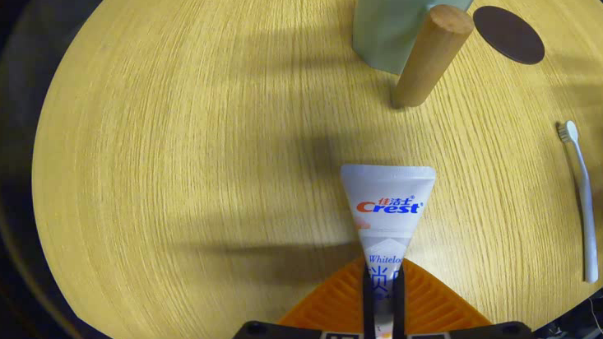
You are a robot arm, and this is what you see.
**am i right that the point at 238,318 is further from camera than the point at 299,15**
No.

**Is the point at 204,299 more distant from the camera than 9.7 inches?**
No.

**What is the distance between the camera and the point at 210,168? (in inches)**
7.6

**Tell me the distance from the viewpoint to the point at 532,80. (in inches)**
6.7

**Say the depth of the point at 205,152. (in inches)**
7.7

**Straight-line distance, the point at 238,318 to the point at 205,152? (in inches)**
5.6

**Say the depth of the point at 281,61. (in inches)**
8.0

